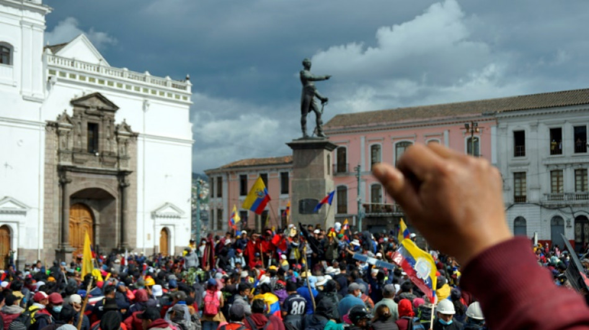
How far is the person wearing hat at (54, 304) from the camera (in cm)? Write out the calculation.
Edges: (58, 293), (54, 318)
True size ≈ 30.7 cm
Size in pixels = √((58 - 54)² + (318 - 293)²) = 25 px
Focal length ≈ 710 px
Depth = focal length · true size / size in pixels = 710 · 30.7 / 25 = 871.9 cm
